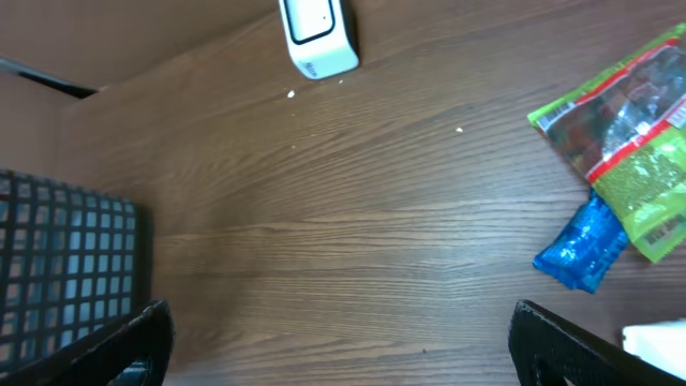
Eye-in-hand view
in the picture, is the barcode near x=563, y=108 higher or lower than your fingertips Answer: Higher.
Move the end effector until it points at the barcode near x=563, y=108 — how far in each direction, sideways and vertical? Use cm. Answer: Right: 22.9cm, up: 0.1cm.
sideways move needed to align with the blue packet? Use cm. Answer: Right: 22.6cm.
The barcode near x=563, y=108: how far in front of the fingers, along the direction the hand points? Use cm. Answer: About 28.9cm.
